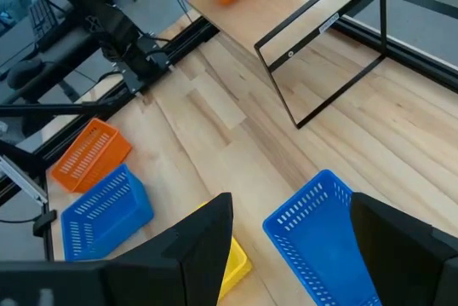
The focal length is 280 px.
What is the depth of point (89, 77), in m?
0.851
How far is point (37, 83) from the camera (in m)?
0.855
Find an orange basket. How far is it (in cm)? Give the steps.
Position in the image: (94, 162)
Edge pixels: (65, 188), (116, 130)
Size in pixels = √((116 − 65)² + (188 − 130)²) = 77 px
Physical size ≈ 16.1 cm
Distance = focal length × physical size / size in pixels = 280 × 16.1 / 77 = 58.5 cm
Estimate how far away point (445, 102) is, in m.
0.405
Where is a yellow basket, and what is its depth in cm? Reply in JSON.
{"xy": [234, 272], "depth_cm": 34.4}
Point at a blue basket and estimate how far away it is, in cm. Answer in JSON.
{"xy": [110, 212], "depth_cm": 54.1}
